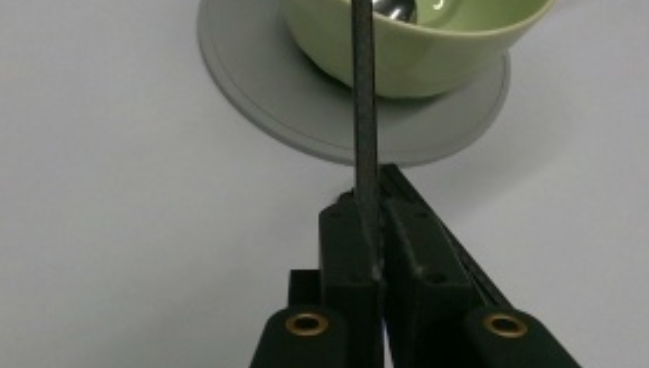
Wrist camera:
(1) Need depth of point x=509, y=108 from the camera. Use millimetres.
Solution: 258 millimetres
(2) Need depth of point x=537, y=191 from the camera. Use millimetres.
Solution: 234 millimetres
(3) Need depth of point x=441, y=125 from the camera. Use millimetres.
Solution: 238 millimetres
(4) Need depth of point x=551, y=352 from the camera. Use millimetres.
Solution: 65 millimetres
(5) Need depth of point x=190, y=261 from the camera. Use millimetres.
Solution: 190 millimetres
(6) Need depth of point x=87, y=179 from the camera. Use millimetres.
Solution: 200 millimetres
